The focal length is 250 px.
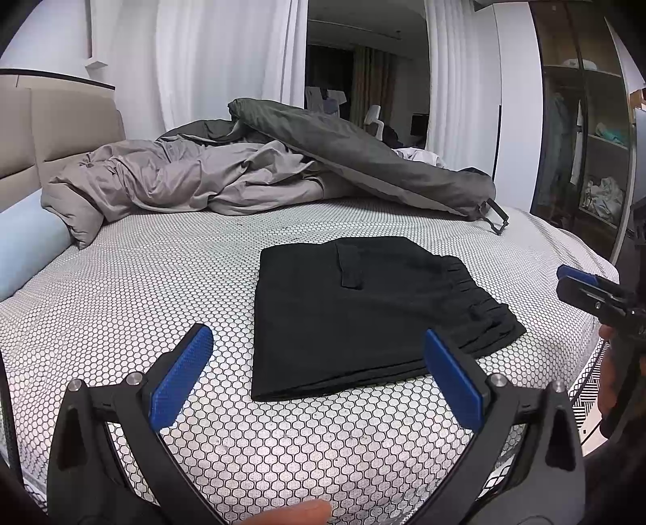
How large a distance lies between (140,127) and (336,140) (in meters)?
1.547

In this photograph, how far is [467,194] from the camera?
706 millimetres

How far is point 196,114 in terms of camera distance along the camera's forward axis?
4.527ft

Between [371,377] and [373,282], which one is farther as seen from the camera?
[373,282]

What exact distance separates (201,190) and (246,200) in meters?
0.138

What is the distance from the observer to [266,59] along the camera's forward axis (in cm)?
133.1

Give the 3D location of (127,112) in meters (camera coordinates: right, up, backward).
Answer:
(-1.394, 1.077, -1.179)

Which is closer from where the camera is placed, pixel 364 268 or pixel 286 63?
pixel 364 268

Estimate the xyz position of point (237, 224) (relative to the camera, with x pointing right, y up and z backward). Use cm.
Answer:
(-21.1, 9.2, -62.7)

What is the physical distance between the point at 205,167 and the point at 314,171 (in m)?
0.344

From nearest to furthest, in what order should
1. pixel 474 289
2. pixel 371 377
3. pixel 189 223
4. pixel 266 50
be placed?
pixel 371 377 → pixel 474 289 → pixel 189 223 → pixel 266 50

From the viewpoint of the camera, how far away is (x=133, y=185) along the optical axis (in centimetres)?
58.8

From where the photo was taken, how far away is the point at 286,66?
1.375 meters

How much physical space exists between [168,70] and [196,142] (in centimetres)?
101.9

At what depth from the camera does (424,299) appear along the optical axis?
1.093 feet

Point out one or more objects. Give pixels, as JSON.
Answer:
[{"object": "bed", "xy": [162, 283]}]

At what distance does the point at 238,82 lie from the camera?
1368 millimetres

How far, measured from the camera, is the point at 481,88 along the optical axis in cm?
164.4
